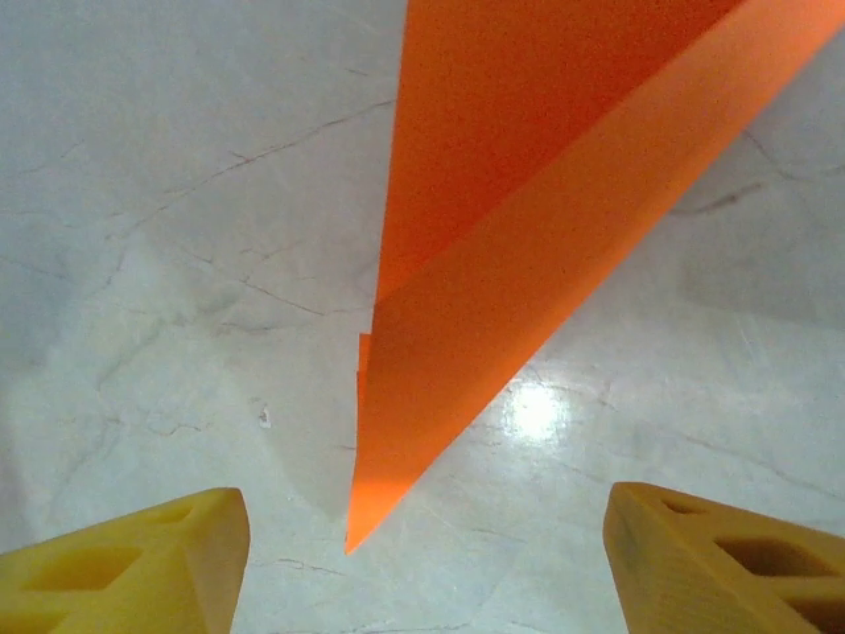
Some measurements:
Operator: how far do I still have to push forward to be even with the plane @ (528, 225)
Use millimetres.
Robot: 51 mm.
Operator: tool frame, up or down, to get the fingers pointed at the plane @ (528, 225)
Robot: Up.
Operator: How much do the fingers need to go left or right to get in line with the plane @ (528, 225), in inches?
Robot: Right by 1.0 in.
